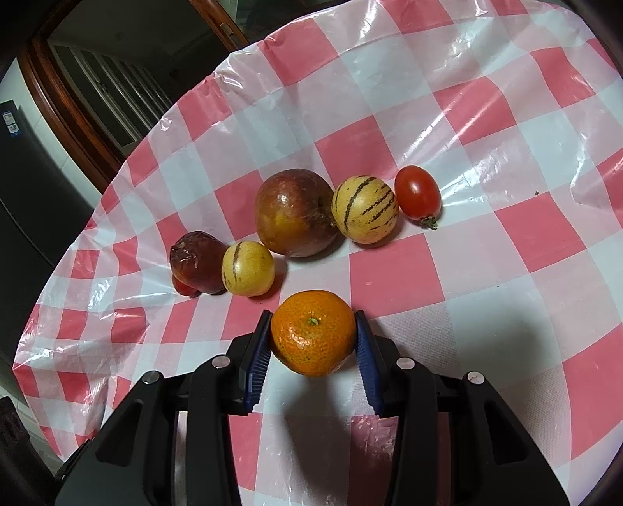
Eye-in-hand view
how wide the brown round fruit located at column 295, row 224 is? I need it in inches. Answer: 2.1 inches
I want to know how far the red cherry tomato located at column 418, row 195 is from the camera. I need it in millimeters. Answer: 143 millimeters
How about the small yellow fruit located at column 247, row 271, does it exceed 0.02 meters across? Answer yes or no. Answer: Yes
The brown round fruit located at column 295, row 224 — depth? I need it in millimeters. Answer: 157 millimeters
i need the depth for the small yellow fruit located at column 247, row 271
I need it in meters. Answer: 0.169 meters
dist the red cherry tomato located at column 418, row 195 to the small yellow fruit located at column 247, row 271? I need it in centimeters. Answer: 12.9 centimeters
